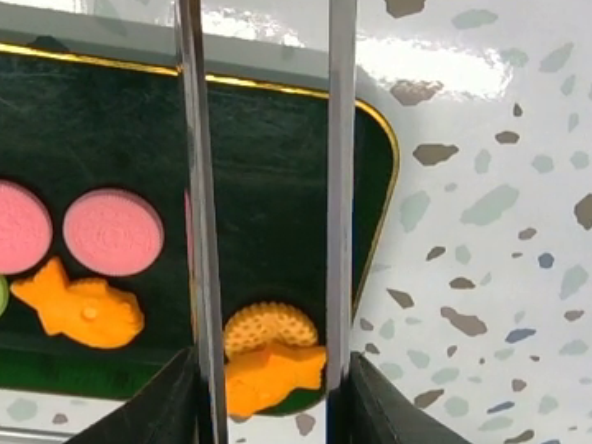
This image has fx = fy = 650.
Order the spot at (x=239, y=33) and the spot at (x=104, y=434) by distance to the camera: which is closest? The spot at (x=104, y=434)
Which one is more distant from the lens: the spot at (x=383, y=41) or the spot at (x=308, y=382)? The spot at (x=308, y=382)
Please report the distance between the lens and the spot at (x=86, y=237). 29.3cm
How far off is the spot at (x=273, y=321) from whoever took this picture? 31.7cm
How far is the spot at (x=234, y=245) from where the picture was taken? 30.8cm
